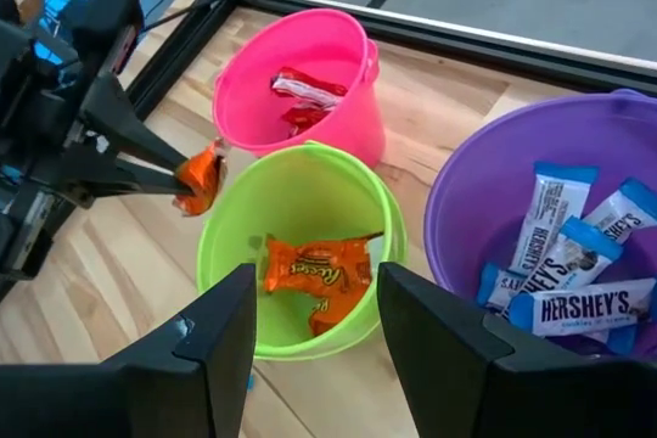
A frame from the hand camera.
1. A point one quarter of the way from the green cup at (307, 196) toward the purple cup at (612, 132) lies on which side of the green cup at (307, 196), right or left? Format: JSON
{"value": "right"}
2. Which way should the purple cup at (612, 132) slide to get closer to the centre of the photo, right or left? Format: JSON
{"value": "left"}
3. First claim: the purple cup at (612, 132) is not nearer the camera than the green cup at (307, 196). Second claim: the green cup at (307, 196) is not nearer the camera than the purple cup at (612, 132). Which is accurate, the second claim or the first claim? Format: JSON
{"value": "the second claim"}
